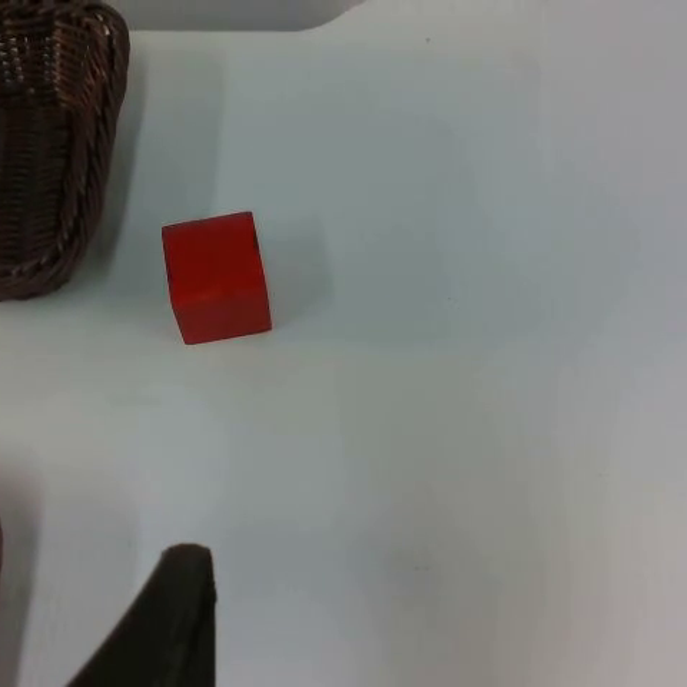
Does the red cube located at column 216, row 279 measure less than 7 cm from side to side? yes
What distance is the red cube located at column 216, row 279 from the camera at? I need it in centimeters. 44.3 cm
